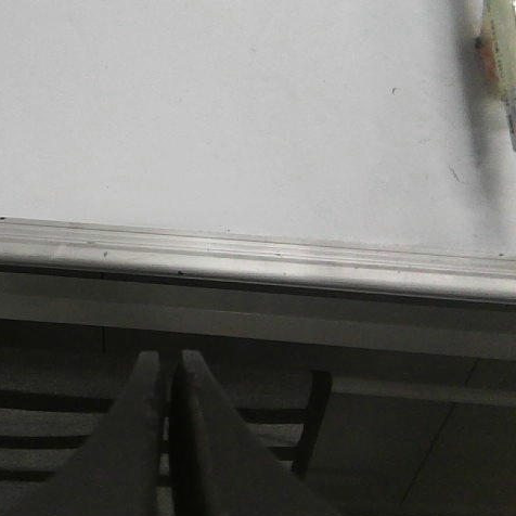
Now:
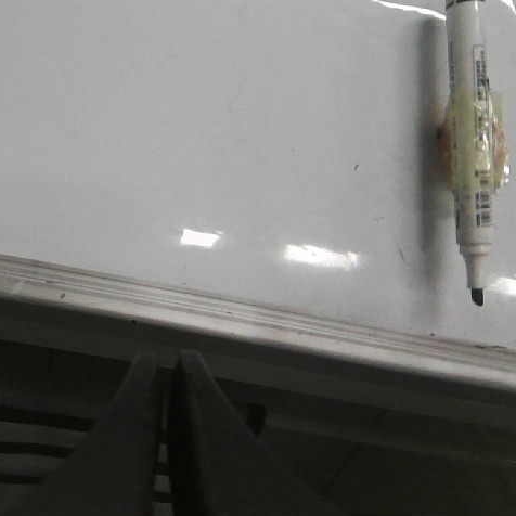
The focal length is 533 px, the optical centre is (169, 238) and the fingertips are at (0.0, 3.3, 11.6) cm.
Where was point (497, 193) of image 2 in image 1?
out of view
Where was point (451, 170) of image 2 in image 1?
[496, 76]
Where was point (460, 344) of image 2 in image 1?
out of view
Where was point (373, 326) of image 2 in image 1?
[435, 253]
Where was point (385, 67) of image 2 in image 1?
out of view
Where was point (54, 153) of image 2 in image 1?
[82, 115]
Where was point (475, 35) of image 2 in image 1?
out of view
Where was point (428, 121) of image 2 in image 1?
[464, 34]
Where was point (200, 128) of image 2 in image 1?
[225, 70]
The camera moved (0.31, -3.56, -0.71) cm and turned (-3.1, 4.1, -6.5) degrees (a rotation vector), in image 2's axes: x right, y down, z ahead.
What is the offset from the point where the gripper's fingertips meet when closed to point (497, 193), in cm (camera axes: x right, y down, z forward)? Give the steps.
Match in image 1: out of view, so can't triangulate
Depth by eye ≈ 25.4 cm
Right of the camera ≈ 15.4 cm
Down from the camera ≈ -2.1 cm
Offset = (right, down, depth) - fingertips = (15.4, -2.1, 25.4) - (0.0, 3.3, 11.6) = (15.4, -5.4, 13.8) cm
Would closing now pinch that exact spot? no
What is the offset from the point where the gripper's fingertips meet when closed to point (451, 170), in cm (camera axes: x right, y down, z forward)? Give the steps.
Match in image 1: (496, 76)
Lens distortion: small
Without the rotation = (496, 76) rotated by (3.1, -4.1, 6.5) degrees = (467, 87)
Disparity in y = 87 - 170 = -83 px
Pixels from centre = 87 - 238 = -151 px
Depth = (focal length · move down - pixels from centre · move ahead) / disparity = (533 · (-3.56) - (-151) · (-0.71)) / (-83) = (-1897.48 - 107.21) / (-83) = -2004.69 / (-83) = 24.2 cm
Right of the camera ≈ 12.6 cm
Down from the camera ≈ -3.0 cm
Offset = (right, down, depth) - fingertips = (12.6, -3.0, 24.2) - (0.0, 3.3, 11.6) = (12.6, -6.3, 12.6) cm
Would closing now pinch that exact spot? no
